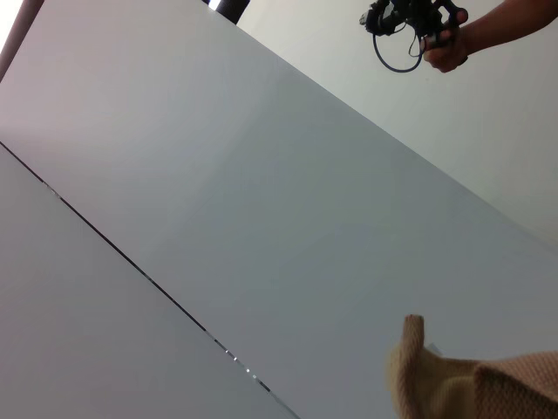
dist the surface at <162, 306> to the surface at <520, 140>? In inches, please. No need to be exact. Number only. 51
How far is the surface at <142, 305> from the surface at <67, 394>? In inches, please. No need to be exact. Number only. 9
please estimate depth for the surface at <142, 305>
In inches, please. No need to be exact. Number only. 32
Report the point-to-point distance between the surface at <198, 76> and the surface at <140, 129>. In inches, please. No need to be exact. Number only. 5
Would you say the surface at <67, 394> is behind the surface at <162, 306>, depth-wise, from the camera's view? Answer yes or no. no
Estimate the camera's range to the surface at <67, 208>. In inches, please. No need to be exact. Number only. 36
